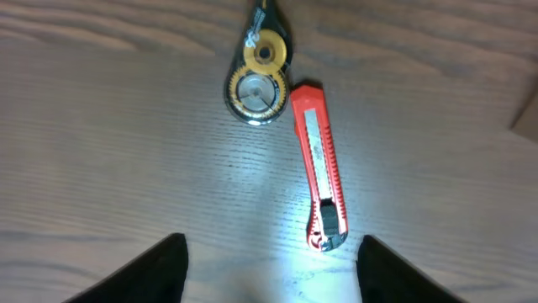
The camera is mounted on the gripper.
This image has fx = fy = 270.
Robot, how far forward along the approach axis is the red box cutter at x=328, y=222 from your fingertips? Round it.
~0.11 metres

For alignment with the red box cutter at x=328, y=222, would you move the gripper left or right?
Right

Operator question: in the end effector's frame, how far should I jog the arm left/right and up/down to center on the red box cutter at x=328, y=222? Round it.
Right by 0.05 metres and down by 0.08 metres

